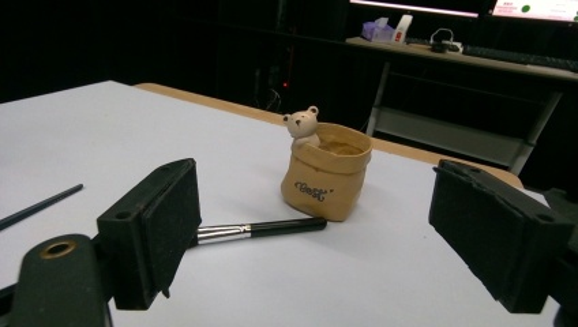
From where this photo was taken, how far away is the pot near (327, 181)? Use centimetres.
27.3 cm
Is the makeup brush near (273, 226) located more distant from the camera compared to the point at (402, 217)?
No
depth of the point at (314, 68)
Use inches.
73.9 in
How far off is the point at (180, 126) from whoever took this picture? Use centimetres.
47.2 cm
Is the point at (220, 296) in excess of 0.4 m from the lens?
No
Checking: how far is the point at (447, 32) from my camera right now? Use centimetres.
153.2 cm
